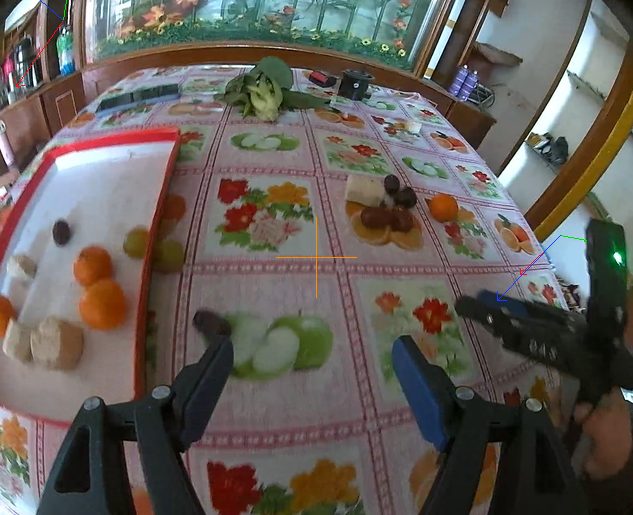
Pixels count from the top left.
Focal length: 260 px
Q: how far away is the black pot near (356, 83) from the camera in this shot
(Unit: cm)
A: Roughly 45.7 centimeters from the viewpoint.
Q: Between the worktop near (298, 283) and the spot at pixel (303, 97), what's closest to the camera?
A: Going with the worktop near (298, 283).
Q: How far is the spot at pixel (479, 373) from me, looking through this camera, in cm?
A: The spot at pixel (479, 373) sits about 18.1 centimeters away.
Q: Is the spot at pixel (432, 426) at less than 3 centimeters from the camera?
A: no
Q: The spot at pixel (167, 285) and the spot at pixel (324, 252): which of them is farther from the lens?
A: The spot at pixel (324, 252) is further away.
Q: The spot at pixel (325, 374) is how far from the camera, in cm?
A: Roughly 16.0 centimeters.
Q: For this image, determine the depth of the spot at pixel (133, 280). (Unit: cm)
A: Its depth is about 16.1 centimeters.
